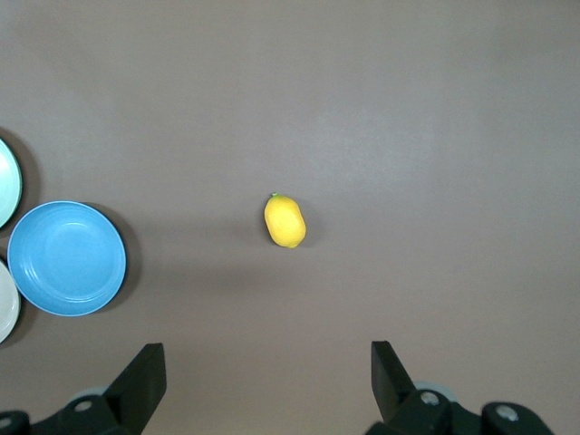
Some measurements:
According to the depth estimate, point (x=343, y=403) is 63.0 cm from the camera.
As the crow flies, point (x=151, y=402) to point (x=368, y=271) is 50.5 cm.
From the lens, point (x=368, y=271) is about 60.5 cm away.
